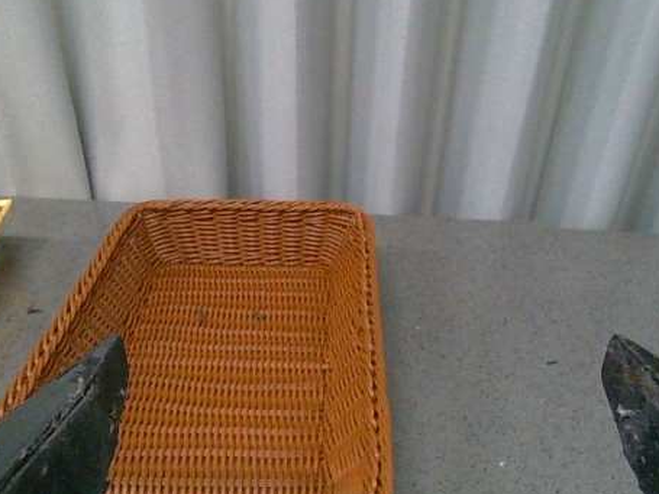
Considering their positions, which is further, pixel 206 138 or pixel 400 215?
pixel 400 215

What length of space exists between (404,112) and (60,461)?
612mm

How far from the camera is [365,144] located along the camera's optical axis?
27.37 inches

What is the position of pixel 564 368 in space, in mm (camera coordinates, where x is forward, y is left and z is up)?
(495, -197, -102)

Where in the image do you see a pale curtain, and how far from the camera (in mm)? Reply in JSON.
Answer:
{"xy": [306, 26], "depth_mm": 602}

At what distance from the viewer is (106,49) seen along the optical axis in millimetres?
624

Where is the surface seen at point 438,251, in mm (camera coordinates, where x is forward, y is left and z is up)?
(649, -120, -4)

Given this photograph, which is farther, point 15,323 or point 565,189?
point 565,189

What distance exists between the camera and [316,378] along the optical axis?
45.5 centimetres

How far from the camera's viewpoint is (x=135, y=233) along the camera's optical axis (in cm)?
55.5

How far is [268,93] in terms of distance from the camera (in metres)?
0.646

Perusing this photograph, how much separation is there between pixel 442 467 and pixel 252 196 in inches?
16.84

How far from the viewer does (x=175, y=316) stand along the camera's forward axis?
0.516 meters

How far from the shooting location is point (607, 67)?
0.622 meters

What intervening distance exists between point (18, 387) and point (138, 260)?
196mm

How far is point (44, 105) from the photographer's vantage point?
25.16 inches

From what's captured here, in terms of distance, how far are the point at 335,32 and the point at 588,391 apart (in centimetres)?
44.1
